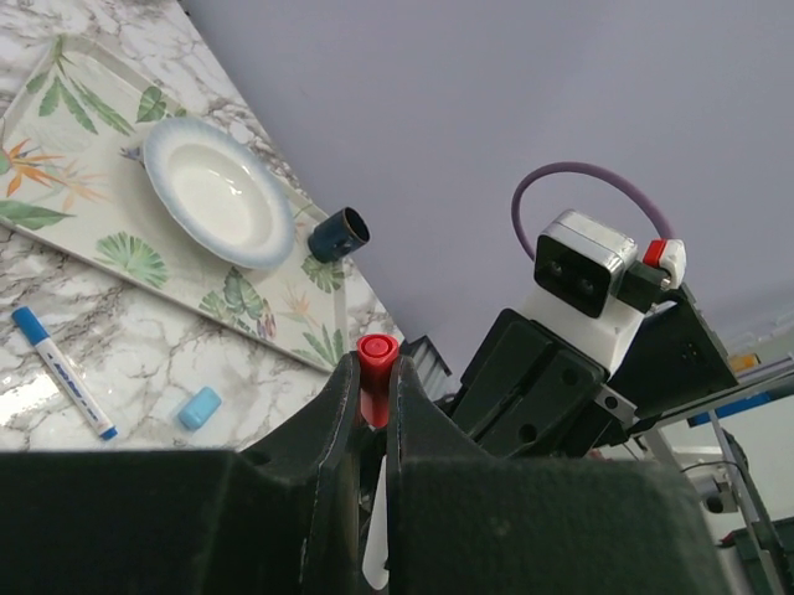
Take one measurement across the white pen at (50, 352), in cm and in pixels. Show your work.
Physical size ≈ 12.3 cm
Opposite edges: (17, 308), (111, 436)
Size in the image = sqrt((111 - 17)^2 + (436 - 308)^2) = 159 px
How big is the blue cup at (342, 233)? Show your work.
Physical size ≈ 9.4 cm
Opposite edges: (310, 251), (362, 222)
Size in the image = sqrt((362 - 310)^2 + (251 - 222)^2) = 60 px
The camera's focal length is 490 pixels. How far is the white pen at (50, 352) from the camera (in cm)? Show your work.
Distance from the camera = focal length * physical size / size in the image = 490 * 12.3 / 159 = 37.9 cm
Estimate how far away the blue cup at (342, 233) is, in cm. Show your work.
Distance from the camera = focal length * physical size / size in the image = 490 * 9.4 / 60 = 76.8 cm
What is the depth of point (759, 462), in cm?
280.5
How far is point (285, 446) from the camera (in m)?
0.078
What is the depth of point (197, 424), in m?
0.447
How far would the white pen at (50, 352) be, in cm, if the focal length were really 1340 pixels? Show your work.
Distance from the camera = focal length * physical size / size in the image = 1340 * 12.3 / 159 = 103.7 cm
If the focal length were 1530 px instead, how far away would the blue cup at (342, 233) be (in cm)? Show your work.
Distance from the camera = focal length * physical size / size in the image = 1530 * 9.4 / 60 = 239.7 cm
